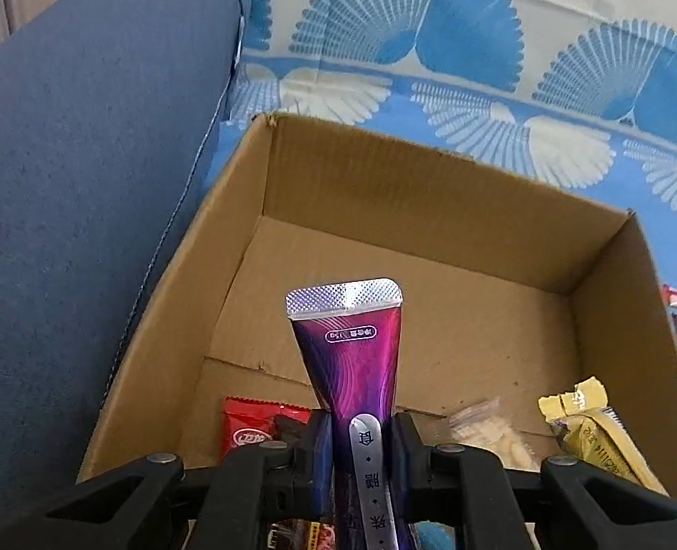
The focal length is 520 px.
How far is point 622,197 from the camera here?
544 millimetres

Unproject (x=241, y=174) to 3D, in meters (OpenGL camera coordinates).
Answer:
(-0.059, 0.062, -0.307)

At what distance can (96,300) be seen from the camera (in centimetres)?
25.1

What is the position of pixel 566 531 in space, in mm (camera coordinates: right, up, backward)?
(38, -43, -72)

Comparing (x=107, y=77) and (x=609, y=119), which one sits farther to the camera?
(x=609, y=119)

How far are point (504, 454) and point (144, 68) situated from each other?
0.36 m

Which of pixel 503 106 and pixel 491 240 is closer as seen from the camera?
pixel 491 240

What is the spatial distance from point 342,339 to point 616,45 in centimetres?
58.2

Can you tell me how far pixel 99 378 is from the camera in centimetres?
24.7

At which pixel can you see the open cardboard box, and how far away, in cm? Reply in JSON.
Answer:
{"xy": [445, 196], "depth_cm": 35.5}

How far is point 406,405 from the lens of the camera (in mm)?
321

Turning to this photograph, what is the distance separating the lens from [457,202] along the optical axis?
356 mm

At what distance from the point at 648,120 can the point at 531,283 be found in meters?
0.38

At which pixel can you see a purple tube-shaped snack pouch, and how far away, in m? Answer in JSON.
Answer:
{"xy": [351, 348], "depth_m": 0.158}

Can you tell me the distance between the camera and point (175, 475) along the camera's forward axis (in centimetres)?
8.8

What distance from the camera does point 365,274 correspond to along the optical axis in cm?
38.3

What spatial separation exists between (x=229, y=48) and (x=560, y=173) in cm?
39.4

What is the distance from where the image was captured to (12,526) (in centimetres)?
6.1
